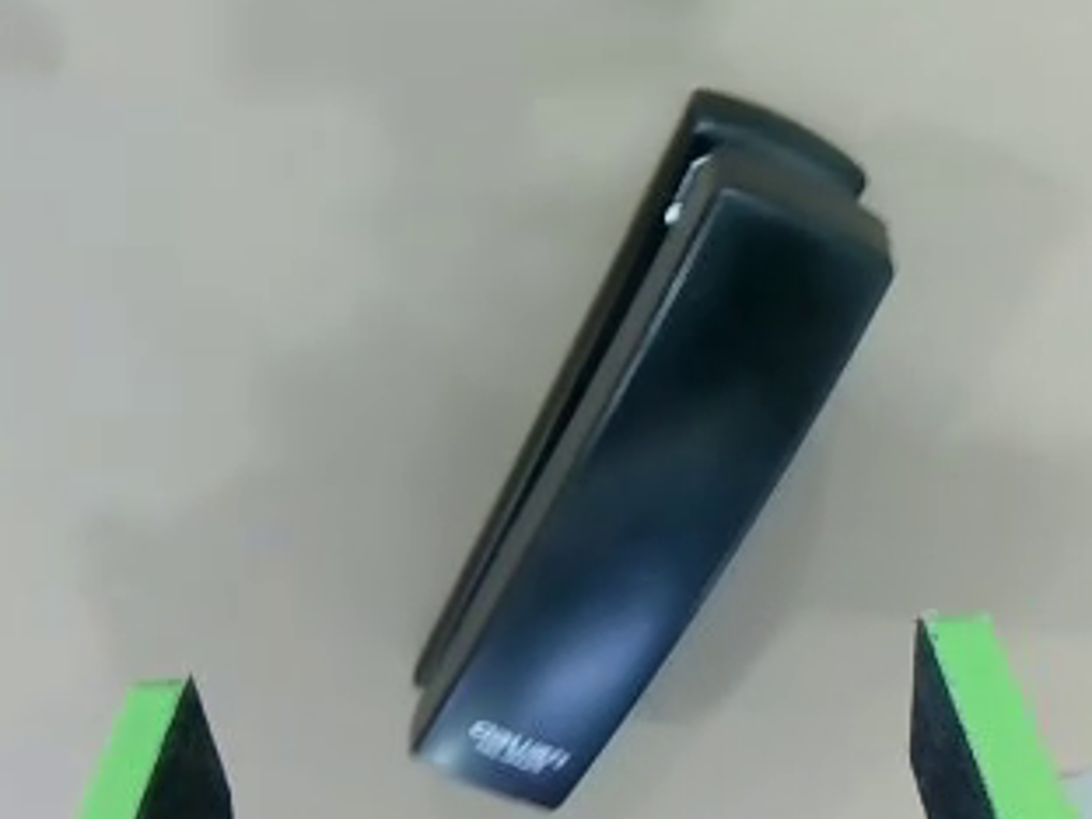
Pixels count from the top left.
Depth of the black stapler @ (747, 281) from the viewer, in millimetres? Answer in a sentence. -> Looking through the camera, the black stapler @ (747, 281) is about 162 mm away.
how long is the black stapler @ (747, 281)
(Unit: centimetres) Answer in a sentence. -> The maximum extent of the black stapler @ (747, 281) is roughly 11.9 cm.
